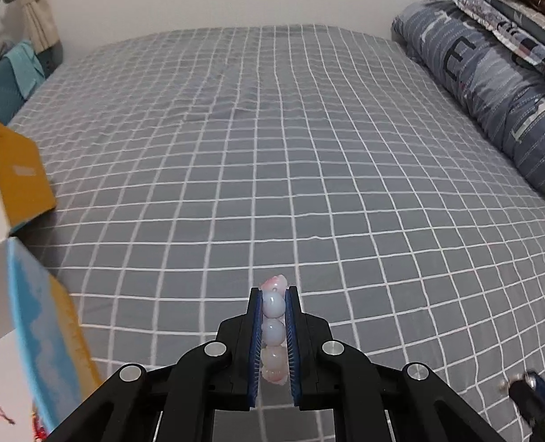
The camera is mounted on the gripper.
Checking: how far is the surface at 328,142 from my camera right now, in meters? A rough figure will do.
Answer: 0.47
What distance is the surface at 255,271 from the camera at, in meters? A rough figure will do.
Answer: 0.29
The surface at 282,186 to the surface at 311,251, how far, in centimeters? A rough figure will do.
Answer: 12
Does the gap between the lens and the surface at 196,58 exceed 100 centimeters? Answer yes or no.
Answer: No
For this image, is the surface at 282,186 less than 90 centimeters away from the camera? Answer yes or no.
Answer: Yes
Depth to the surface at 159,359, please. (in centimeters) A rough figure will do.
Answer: 22
